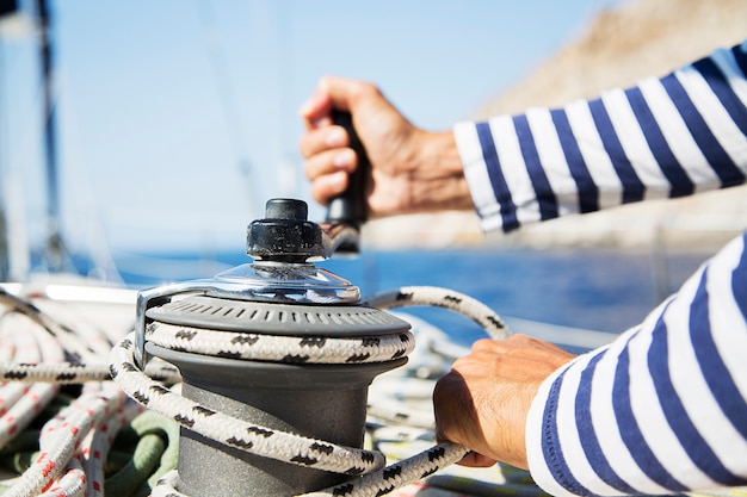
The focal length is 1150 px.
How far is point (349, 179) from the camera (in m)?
1.131
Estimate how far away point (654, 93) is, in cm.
107.6
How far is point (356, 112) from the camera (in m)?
1.124
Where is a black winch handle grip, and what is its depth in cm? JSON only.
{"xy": [356, 184], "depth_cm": 114.8}
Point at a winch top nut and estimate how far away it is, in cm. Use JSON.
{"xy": [285, 234], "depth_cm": 75.7}
